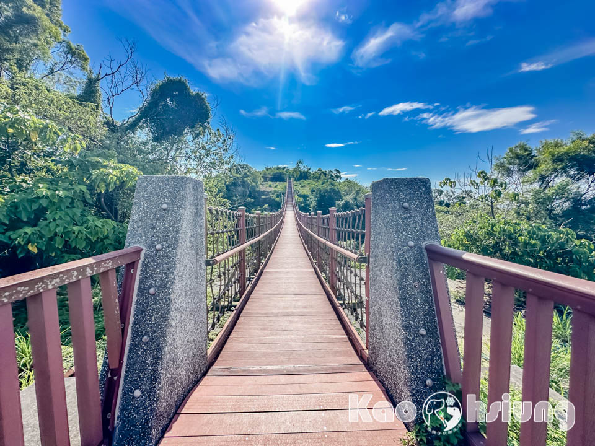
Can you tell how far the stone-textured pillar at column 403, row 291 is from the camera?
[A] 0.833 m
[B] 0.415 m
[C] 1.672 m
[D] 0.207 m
C
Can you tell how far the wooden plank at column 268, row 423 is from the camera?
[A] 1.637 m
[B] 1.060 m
A
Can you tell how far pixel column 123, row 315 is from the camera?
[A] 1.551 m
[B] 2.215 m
A
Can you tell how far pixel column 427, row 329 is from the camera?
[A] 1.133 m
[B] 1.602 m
B
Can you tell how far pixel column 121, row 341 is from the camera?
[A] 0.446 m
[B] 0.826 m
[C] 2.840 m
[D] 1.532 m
D
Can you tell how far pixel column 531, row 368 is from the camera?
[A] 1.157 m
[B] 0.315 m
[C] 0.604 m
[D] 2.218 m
A
